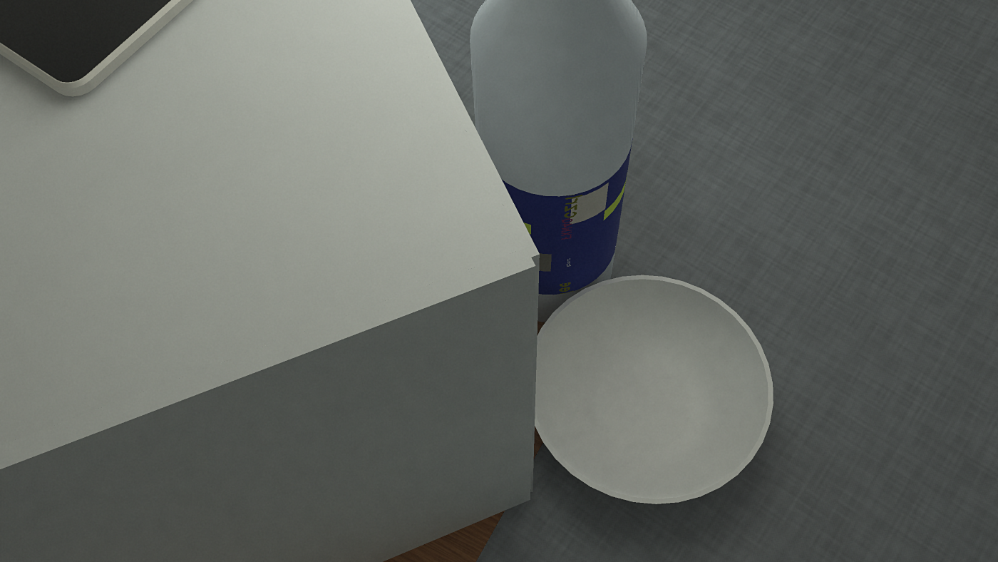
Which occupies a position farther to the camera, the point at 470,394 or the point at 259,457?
the point at 470,394

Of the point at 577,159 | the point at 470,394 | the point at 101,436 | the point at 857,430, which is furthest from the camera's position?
the point at 857,430

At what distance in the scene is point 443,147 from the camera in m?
0.415

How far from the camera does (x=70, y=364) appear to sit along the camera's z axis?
37.4cm

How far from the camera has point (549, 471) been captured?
65.9cm

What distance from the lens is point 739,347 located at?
0.663 meters

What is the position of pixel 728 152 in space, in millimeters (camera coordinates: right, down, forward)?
(168, -94, 771)

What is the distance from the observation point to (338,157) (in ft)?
1.359

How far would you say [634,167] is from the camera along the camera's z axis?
766 millimetres

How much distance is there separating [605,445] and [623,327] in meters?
0.080

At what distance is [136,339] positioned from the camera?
1.241 feet

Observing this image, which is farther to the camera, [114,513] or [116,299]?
[114,513]

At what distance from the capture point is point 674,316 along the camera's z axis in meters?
0.685

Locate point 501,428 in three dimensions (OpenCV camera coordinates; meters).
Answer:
(0.001, 0.073, 0.522)

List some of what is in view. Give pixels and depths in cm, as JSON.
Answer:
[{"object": "bowl", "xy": [651, 389], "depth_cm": 67.8}]

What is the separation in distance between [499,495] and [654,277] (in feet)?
0.565

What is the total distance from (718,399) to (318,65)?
35.6 cm

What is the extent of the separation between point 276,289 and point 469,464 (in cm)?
19.7
